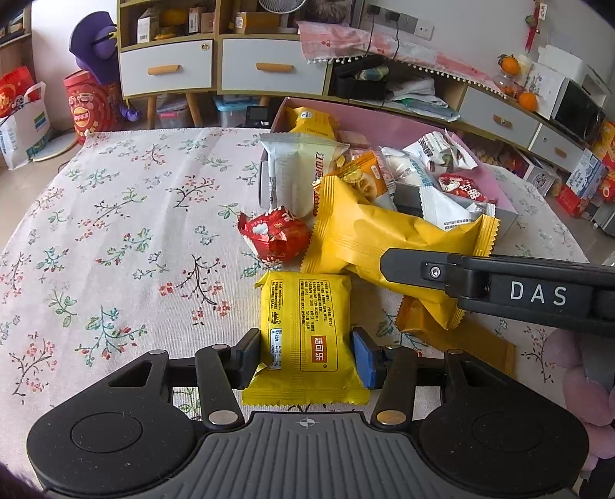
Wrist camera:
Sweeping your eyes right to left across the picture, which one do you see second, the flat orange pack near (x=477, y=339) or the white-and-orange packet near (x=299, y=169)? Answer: the white-and-orange packet
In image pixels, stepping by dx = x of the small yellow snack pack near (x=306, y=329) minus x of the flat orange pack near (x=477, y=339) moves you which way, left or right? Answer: left
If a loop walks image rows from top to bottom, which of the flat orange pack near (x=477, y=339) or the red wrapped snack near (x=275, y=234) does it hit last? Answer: the flat orange pack
